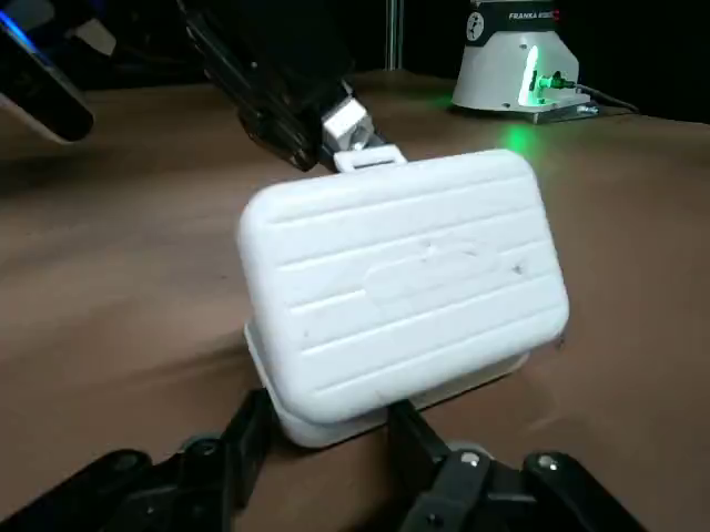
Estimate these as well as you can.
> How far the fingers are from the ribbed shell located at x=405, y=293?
Roughly 5.6 centimetres.
